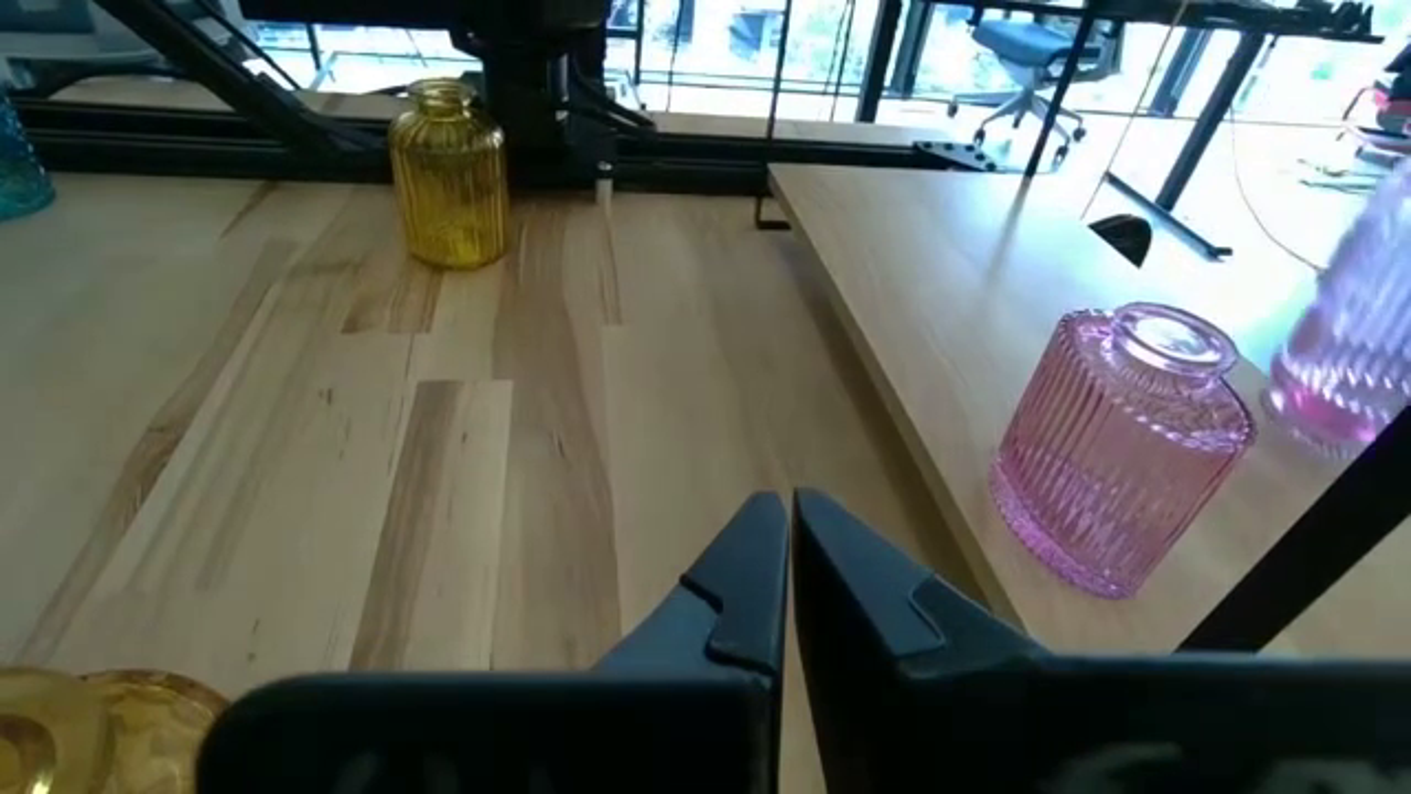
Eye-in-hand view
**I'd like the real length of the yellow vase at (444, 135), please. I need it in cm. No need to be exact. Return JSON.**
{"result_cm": 10}

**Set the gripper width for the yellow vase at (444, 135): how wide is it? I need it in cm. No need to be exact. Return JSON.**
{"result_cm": 6}

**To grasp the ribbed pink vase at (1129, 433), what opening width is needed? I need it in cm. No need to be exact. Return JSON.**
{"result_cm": 6}

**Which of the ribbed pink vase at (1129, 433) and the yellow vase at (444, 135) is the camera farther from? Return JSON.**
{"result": "yellow vase"}

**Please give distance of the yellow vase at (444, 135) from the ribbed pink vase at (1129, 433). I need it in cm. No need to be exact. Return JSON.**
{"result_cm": 35}

